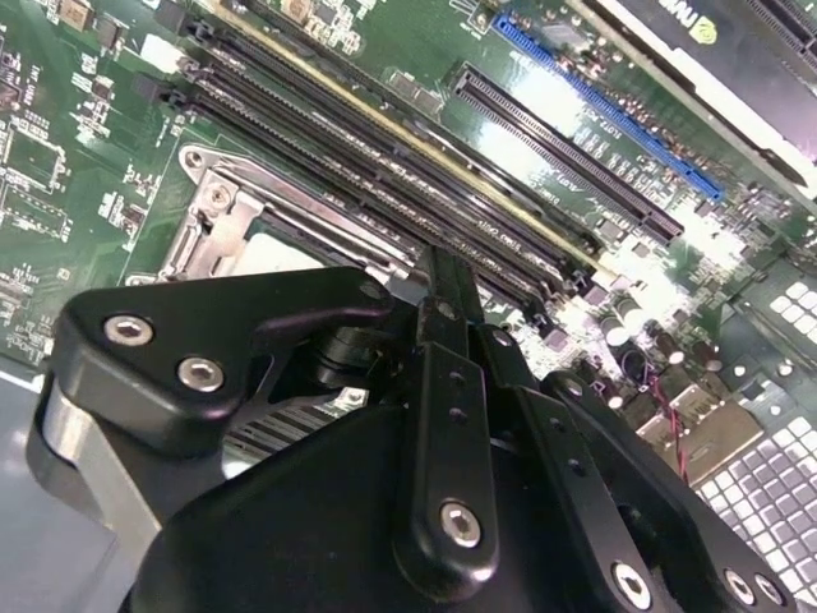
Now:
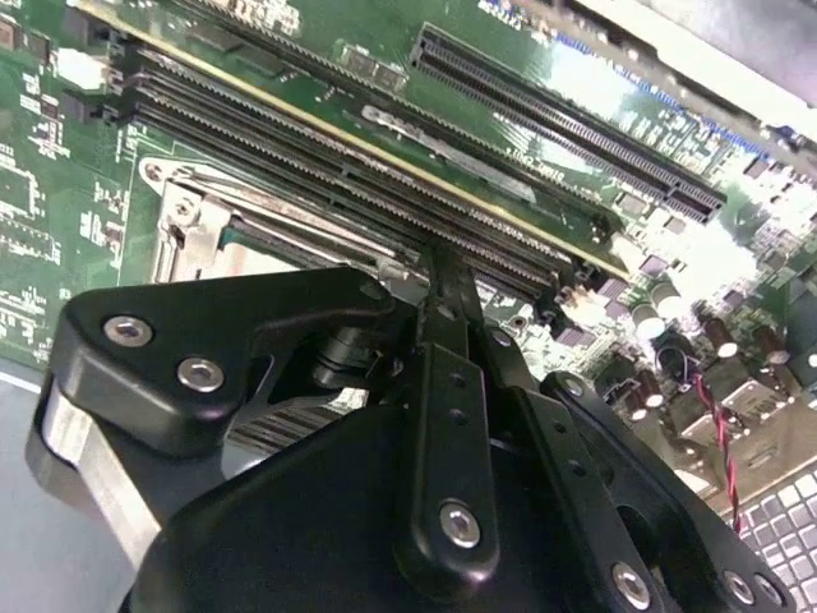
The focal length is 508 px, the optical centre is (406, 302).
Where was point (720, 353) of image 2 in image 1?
[671, 360]
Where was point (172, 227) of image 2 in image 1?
[200, 215]
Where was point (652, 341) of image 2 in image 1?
[617, 348]
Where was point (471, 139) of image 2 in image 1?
[489, 162]
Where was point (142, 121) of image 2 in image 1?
[196, 111]
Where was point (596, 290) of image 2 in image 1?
[582, 296]
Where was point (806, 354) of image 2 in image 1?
[732, 365]
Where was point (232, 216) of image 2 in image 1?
[265, 208]
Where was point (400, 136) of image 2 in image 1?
[443, 147]
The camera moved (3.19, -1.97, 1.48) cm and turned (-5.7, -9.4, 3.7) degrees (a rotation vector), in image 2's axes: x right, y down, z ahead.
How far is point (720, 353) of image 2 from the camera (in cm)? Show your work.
In image 1: (671, 360)
Lens distortion: small
Corrected for the turn = (671, 360) rotated by (5.7, 9.4, -3.7) degrees = (788, 291)
Shift in x = 788 − 720 = 68 px
Pixels from centre = 788 − 406 = 382 px
Depth = (focal length × move right − pixels from centre × move ahead) / shift = (508 × 3.19 − 382 × 1.48) / 68 = (1620.52 − 565.36) / 68 = 1055.16 / 68 = 15.5 cm
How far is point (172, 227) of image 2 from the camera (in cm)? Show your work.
In image 1: (200, 215)
Lens distortion: small
Corrected for the turn = (200, 215) rotated by (5.7, 9.4, -3.7) degrees = (282, 178)
Shift in x = 282 − 172 = 110 px
Pixels from centre = 282 − 406 = -124 px
Depth = (focal length × move right − pixels from centre × move ahead) / shift = (508 × 3.19 − (-124) × 1.48) / 110 = (1620.52 − (-183.52)) / 110 = 1804.04 / 110 = 16.4 cm
